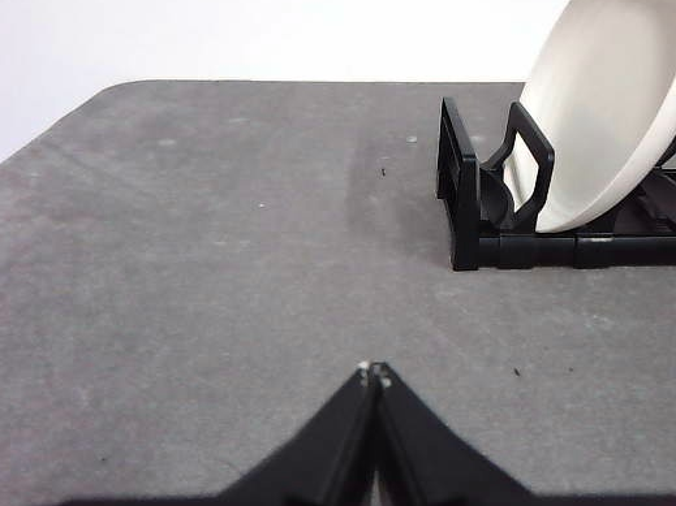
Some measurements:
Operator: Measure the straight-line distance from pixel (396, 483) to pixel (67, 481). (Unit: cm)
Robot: 21.6cm
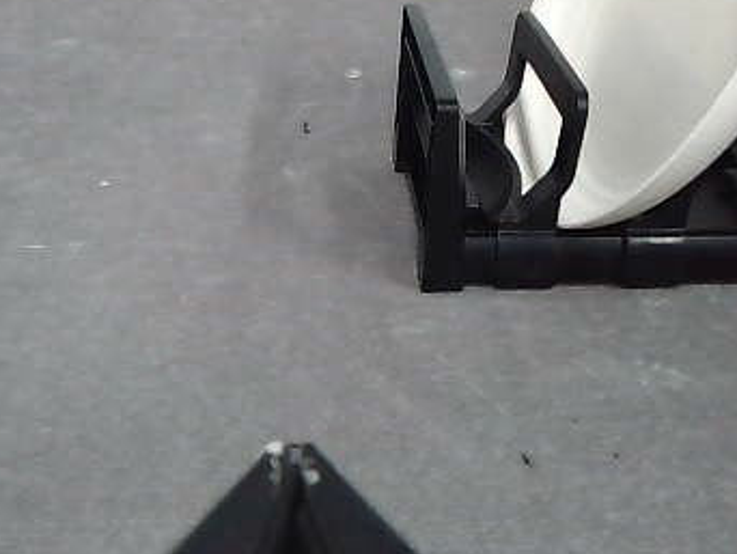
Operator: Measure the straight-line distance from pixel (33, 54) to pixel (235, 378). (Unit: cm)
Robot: 34.6cm
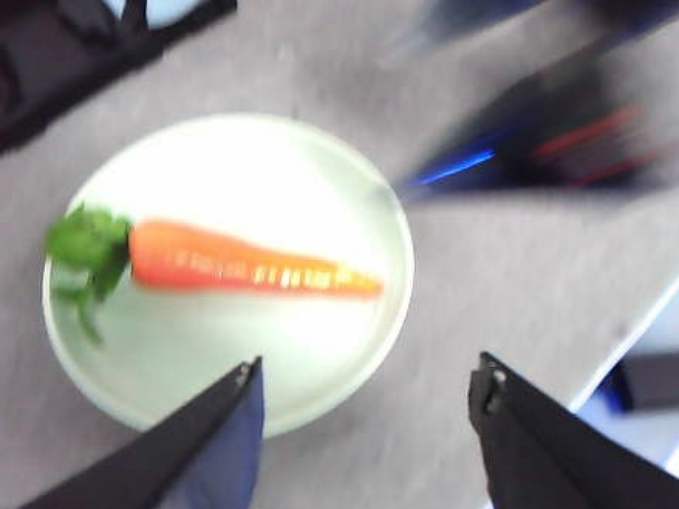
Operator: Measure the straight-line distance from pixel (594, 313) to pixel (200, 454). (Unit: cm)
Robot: 36.0cm
